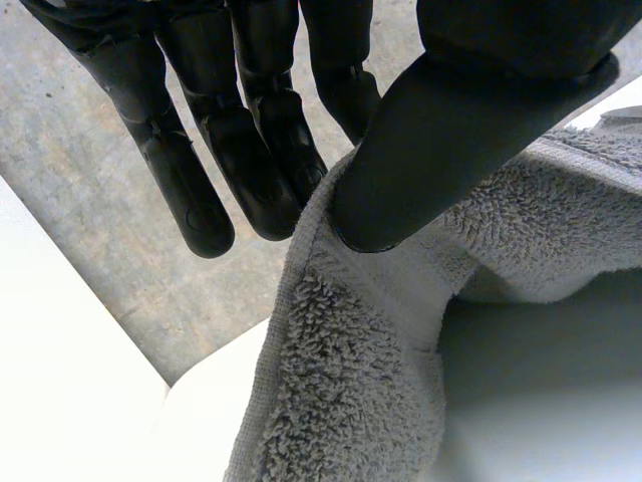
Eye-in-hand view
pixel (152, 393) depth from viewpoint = 603 mm
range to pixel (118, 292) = 635 mm
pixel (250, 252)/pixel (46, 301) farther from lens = pixel (250, 252)
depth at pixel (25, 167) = 582 mm
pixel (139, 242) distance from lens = 629 mm
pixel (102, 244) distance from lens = 619 mm
